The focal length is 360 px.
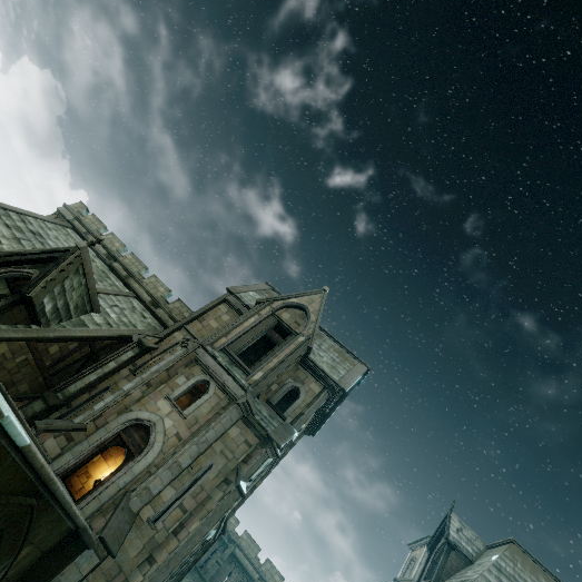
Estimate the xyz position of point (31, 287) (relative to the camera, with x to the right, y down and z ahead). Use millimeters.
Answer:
(-10820, -133, 14148)

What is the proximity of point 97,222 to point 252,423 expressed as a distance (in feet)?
71.9

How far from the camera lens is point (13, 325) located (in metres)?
14.6

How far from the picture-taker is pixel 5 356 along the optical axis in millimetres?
14445

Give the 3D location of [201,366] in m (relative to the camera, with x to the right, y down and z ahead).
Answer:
(-4.58, 3.83, 18.15)

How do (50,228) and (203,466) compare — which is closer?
(203,466)

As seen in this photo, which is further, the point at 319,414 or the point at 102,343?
the point at 319,414

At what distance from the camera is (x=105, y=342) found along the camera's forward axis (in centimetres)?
1904

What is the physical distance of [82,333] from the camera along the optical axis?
17.1m

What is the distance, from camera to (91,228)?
91.5ft

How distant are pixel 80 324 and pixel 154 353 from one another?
4.20 meters

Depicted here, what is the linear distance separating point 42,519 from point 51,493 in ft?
4.52

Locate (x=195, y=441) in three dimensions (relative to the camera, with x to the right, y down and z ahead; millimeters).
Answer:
(-4161, 6440, 15521)

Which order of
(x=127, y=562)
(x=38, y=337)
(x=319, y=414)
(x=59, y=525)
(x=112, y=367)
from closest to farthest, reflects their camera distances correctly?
(x=59, y=525)
(x=127, y=562)
(x=38, y=337)
(x=112, y=367)
(x=319, y=414)

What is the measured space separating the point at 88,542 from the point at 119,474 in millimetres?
3217

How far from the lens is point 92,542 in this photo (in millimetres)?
11183

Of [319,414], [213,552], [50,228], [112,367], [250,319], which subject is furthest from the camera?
[213,552]

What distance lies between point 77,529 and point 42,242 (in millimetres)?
18678

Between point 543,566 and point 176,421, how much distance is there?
25832 millimetres

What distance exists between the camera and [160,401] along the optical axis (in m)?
16.6

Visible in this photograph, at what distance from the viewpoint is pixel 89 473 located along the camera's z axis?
66.1ft

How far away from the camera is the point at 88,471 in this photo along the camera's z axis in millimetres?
20188

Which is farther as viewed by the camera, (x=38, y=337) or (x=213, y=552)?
(x=213, y=552)
